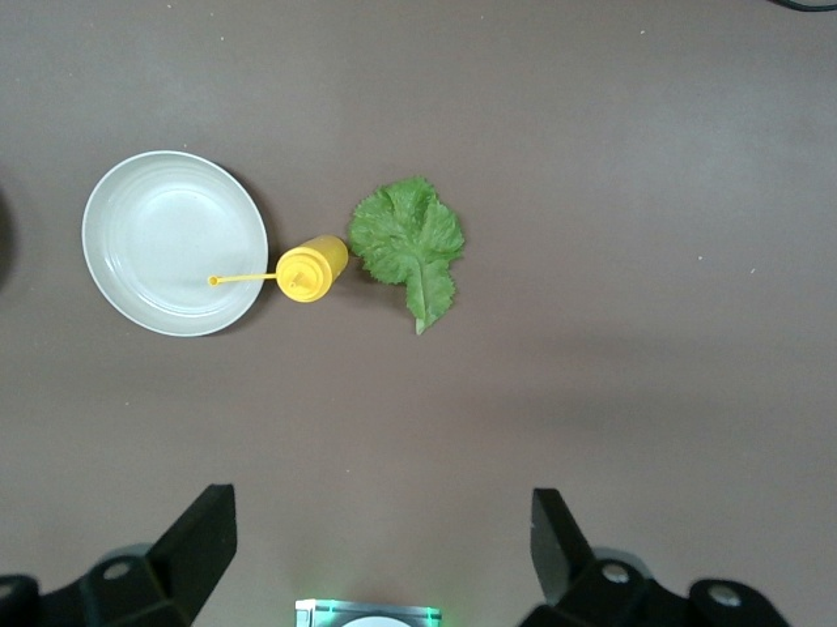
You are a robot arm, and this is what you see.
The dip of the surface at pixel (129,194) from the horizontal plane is 22 degrees.
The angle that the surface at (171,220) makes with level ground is 2 degrees.
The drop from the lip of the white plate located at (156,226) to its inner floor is 1.9 cm.
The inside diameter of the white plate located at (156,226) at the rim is 18.6 cm.
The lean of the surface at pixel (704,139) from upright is 90 degrees.
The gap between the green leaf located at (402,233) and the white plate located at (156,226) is 8.8 cm.
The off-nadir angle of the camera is 13 degrees.
